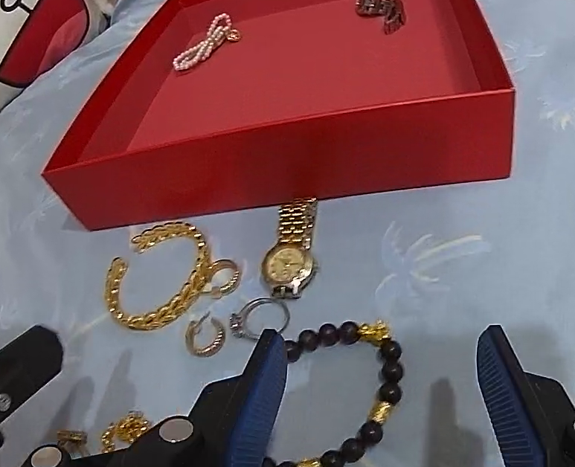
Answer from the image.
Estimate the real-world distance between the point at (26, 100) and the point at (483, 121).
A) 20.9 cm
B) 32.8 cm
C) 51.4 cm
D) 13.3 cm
C)

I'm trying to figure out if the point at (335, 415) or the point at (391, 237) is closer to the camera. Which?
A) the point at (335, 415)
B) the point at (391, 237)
A)

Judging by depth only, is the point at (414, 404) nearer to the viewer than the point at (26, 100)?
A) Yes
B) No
A)

